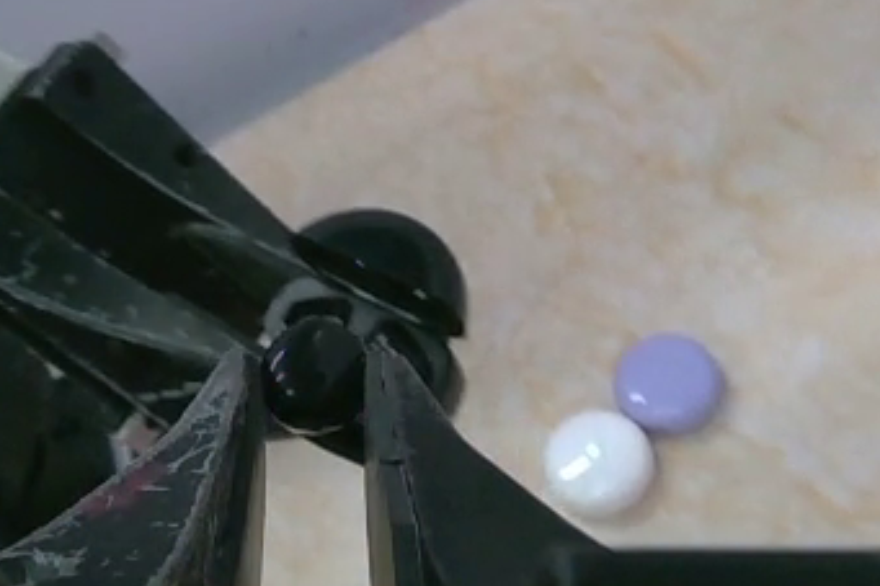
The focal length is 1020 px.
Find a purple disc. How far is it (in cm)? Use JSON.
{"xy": [667, 380], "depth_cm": 46.8}
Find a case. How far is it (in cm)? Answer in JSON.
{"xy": [388, 238], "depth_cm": 21.8}
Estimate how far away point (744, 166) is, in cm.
55.2
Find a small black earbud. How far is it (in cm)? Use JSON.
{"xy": [316, 365], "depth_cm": 14.2}
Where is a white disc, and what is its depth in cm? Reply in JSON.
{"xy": [600, 460], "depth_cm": 45.7}
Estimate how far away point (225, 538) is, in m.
0.082
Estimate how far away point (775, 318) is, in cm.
48.9
